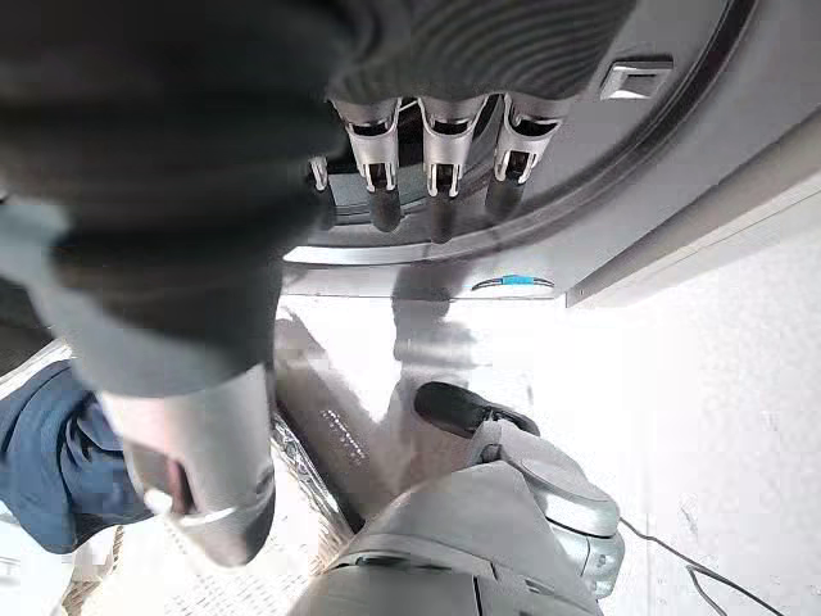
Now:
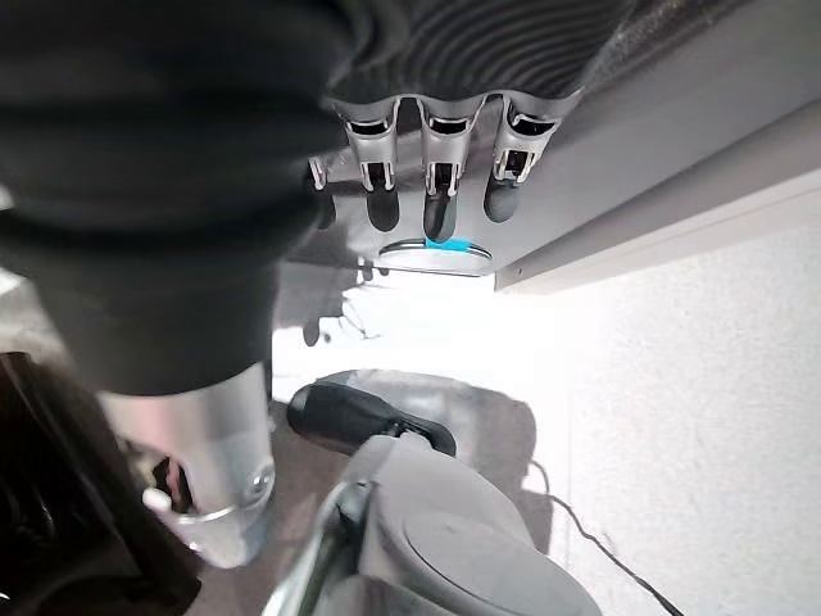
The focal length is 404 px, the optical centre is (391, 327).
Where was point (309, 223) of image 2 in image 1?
on the gripper
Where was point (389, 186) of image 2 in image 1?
on the gripper
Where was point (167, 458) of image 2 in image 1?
on the gripper
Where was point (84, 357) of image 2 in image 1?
on the gripper
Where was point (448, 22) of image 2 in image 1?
on the gripper
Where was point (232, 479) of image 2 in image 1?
on the gripper
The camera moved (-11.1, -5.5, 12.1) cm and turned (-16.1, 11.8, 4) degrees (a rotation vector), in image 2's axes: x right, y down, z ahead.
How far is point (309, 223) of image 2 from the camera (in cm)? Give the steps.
Match in image 1: it moves with the camera, so can't triangulate
Estimated depth ≈ 6.6 cm
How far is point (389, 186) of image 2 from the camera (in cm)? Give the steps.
Match in image 1: it moves with the camera, so can't triangulate
Estimated depth ≈ 15.6 cm
